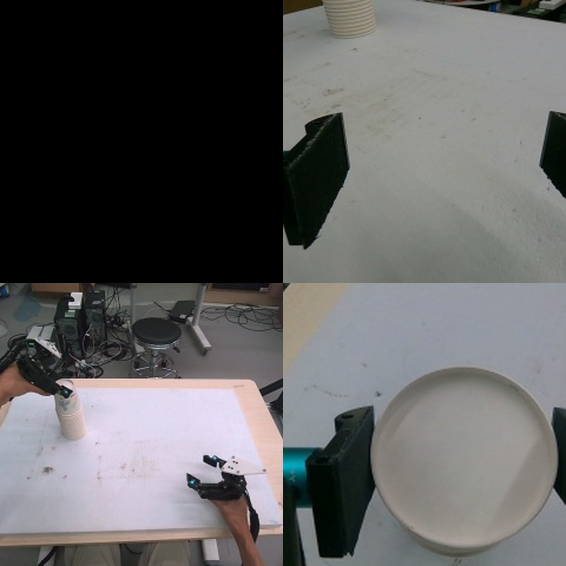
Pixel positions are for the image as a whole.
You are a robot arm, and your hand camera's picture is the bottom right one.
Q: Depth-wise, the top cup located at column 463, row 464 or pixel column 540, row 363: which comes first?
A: The top cup located at column 463, row 464
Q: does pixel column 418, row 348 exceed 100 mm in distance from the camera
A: Yes
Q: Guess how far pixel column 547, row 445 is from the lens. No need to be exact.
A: 88 mm
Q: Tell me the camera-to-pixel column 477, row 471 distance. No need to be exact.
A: 87 mm
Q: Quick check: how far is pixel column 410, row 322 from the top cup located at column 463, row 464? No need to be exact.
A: 253 mm
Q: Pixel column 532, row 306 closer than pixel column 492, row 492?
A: No
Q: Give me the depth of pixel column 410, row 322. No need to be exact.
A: 314 mm
